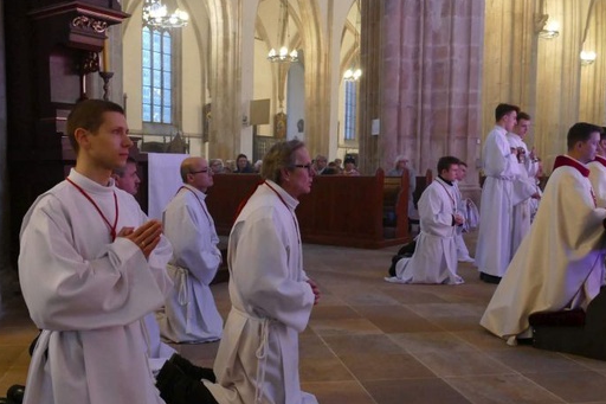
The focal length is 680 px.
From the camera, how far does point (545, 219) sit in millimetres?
5253

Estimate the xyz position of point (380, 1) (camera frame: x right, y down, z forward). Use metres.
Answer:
(1.49, -3.86, 13.41)

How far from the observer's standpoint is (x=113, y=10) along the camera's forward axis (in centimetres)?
626

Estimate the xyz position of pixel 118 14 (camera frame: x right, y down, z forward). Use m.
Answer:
(-1.69, -1.71, 6.27)

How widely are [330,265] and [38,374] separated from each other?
22.8ft

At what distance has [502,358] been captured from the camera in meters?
4.90

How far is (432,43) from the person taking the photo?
1337 cm

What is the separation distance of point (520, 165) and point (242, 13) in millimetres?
16623

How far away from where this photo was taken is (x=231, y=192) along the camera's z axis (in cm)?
1290

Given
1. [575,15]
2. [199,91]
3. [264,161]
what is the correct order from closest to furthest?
[264,161]
[575,15]
[199,91]

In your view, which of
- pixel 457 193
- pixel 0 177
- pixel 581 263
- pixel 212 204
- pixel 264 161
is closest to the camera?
pixel 264 161

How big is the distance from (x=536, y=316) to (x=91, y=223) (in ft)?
12.4

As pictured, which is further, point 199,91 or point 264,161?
point 199,91

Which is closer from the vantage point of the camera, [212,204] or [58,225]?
[58,225]

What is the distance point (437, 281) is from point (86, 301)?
623cm

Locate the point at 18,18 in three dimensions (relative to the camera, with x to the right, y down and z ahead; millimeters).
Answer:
(-2672, -1720, 6386)

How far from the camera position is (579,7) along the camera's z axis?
23086 millimetres

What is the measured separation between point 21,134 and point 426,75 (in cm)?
883

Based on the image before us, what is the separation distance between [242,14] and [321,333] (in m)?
19.2

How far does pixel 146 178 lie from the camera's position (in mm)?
7160

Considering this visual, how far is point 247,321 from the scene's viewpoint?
3410 millimetres

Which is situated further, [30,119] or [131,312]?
[30,119]

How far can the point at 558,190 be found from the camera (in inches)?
204
